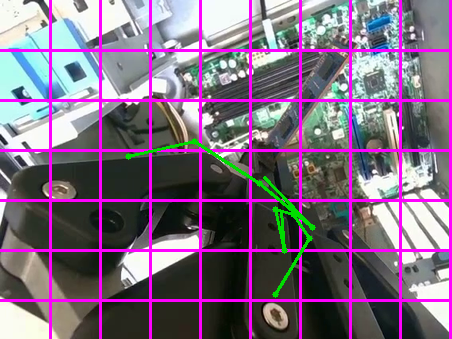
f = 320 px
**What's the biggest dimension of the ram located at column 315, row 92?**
Looks like 2.2 inches.

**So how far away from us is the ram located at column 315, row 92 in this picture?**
5.6 inches, roughly.

